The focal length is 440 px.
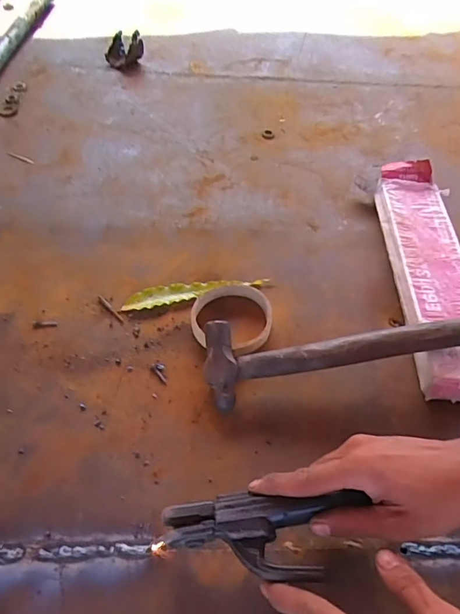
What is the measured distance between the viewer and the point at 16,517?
371 millimetres

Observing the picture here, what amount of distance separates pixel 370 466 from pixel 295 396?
0.15 metres

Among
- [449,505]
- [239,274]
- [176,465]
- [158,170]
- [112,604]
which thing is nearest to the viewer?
[449,505]

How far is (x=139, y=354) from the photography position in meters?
0.48

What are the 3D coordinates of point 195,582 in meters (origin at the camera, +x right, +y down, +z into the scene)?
(-0.027, 0.215, 0.346)

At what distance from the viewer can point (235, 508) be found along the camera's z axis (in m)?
0.33

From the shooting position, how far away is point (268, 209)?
614mm

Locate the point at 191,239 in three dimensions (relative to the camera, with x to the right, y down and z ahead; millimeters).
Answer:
(-50, -89, 580)

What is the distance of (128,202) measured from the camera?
1.958 ft

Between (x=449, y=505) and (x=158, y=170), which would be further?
(x=158, y=170)

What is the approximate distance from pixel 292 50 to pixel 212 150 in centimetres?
35.6

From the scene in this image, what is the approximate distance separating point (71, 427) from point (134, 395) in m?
0.07

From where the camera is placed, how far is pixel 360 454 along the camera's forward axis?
0.32 m

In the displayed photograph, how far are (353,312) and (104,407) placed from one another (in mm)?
296

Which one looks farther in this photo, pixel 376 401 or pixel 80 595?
pixel 376 401

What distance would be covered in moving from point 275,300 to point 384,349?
143mm

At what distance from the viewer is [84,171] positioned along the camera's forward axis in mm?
635

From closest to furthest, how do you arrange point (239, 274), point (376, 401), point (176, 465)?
point (176, 465) < point (376, 401) < point (239, 274)

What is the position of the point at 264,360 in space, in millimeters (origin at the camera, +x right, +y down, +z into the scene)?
(34, 53, 439)

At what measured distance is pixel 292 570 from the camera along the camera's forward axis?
1.030 feet

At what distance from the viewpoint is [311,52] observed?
885mm

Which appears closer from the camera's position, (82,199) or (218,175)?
(82,199)

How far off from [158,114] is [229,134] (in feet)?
0.41
